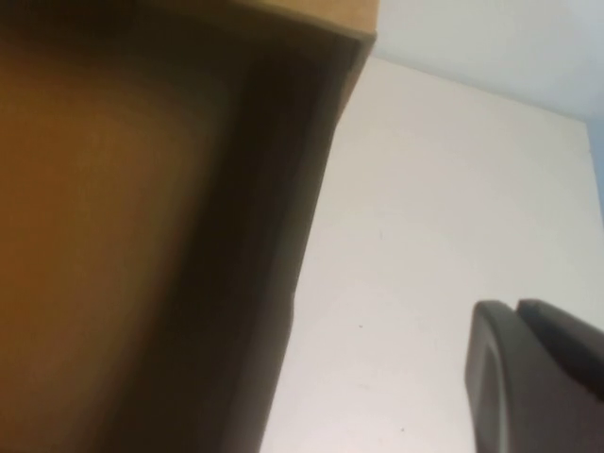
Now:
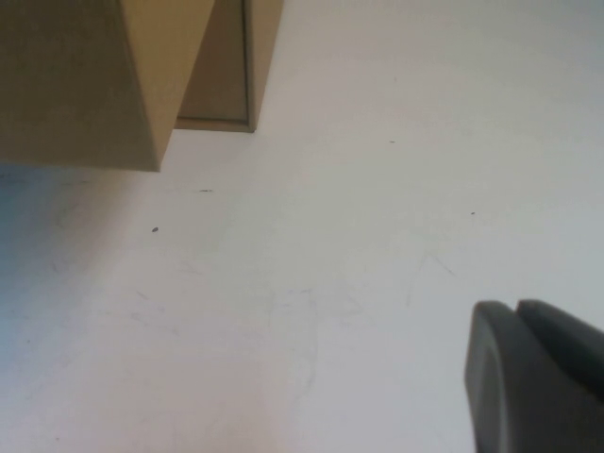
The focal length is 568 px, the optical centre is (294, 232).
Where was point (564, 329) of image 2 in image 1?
on the gripper
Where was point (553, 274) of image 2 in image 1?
out of view
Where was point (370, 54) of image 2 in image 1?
[372, 208]
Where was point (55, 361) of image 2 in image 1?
out of view
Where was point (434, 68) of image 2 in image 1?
[422, 243]
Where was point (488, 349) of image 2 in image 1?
on the gripper
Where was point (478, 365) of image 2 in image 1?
on the gripper
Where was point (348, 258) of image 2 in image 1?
out of view
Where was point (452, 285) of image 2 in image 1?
out of view
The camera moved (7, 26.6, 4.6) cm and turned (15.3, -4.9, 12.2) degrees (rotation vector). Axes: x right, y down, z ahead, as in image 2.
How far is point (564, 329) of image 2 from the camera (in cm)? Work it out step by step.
In image 1: it moves with the camera, so can't triangulate
Estimated depth ≈ 9.8 cm
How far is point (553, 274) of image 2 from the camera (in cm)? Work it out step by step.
In image 1: out of view, so can't triangulate
Estimated depth ≈ 30.3 cm
